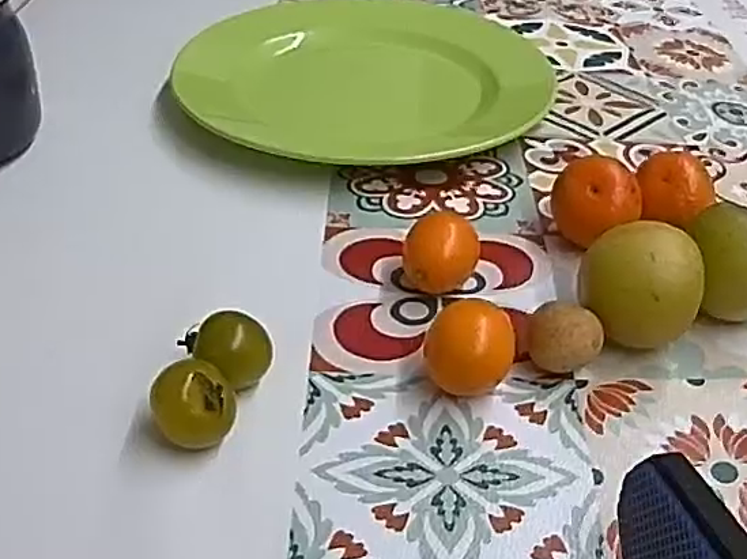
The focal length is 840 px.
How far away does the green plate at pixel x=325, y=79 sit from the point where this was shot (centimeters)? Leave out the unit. 49.6
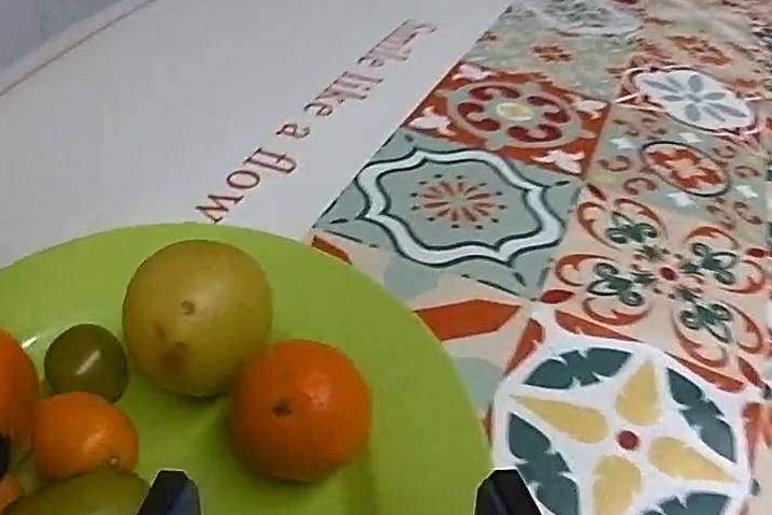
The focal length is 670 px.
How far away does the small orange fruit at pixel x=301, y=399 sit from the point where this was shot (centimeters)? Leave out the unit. 17.9
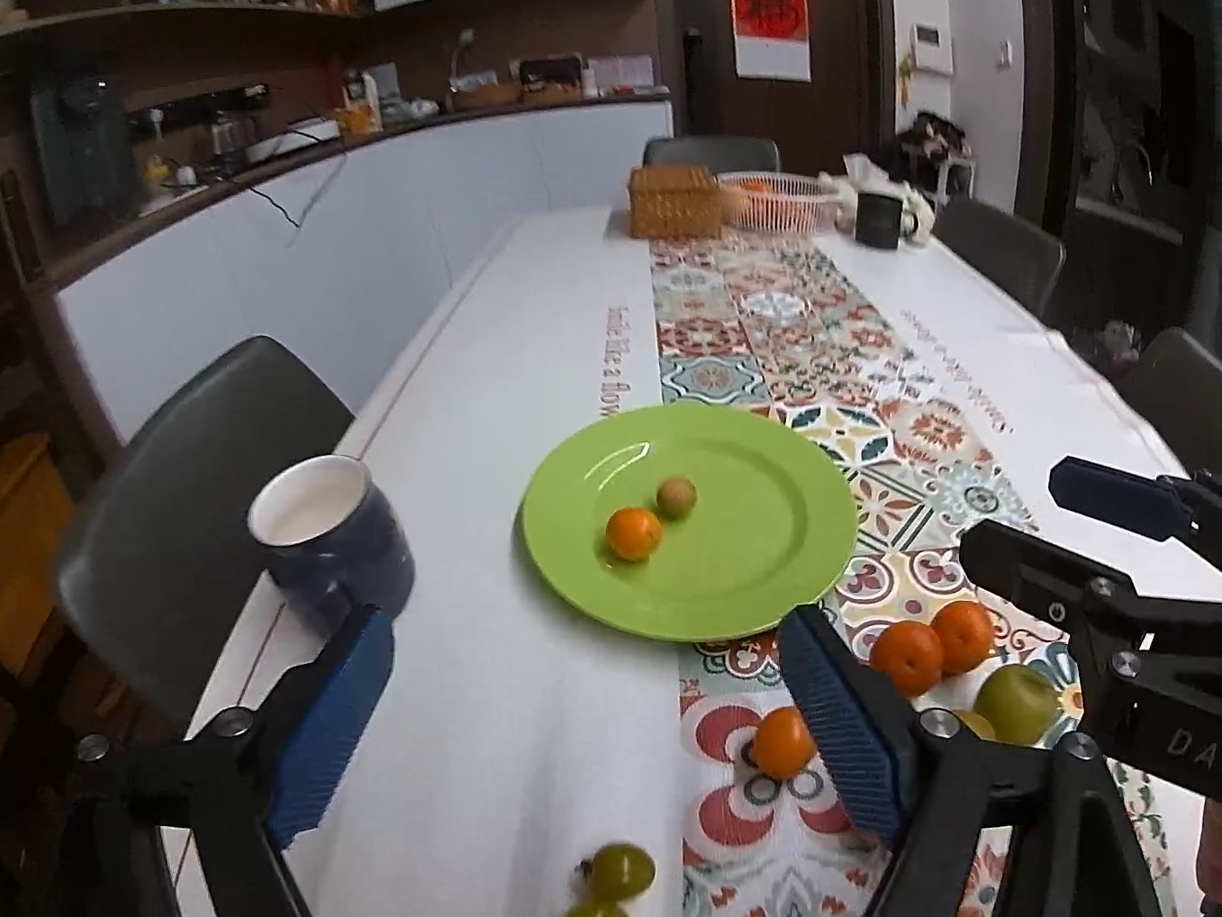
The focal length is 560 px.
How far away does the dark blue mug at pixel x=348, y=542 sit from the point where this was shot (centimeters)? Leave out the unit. 27.7
